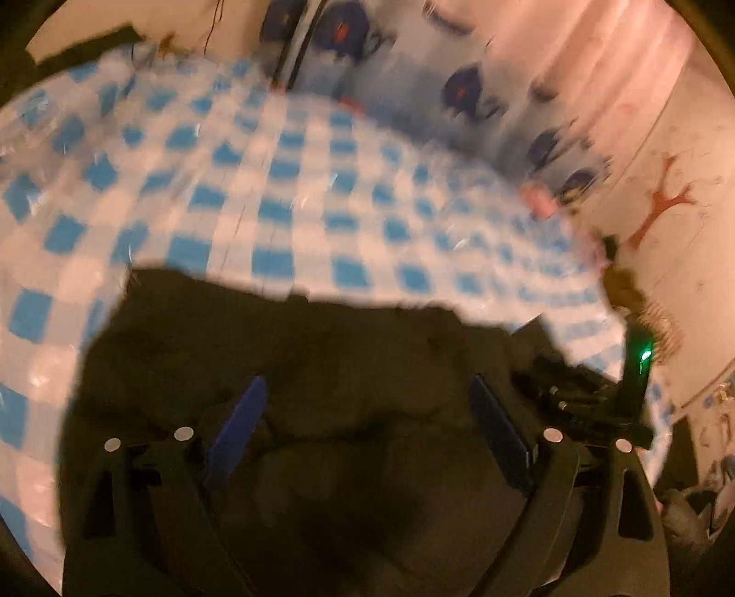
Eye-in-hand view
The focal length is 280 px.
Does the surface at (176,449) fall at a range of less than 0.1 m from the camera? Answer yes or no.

Yes.

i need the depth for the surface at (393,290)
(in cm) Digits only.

41.7

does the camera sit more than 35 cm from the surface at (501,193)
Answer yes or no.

Yes.

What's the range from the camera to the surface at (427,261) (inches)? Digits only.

19.6

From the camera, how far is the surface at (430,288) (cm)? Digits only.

45.3

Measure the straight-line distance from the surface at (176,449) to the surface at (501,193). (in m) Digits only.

0.923

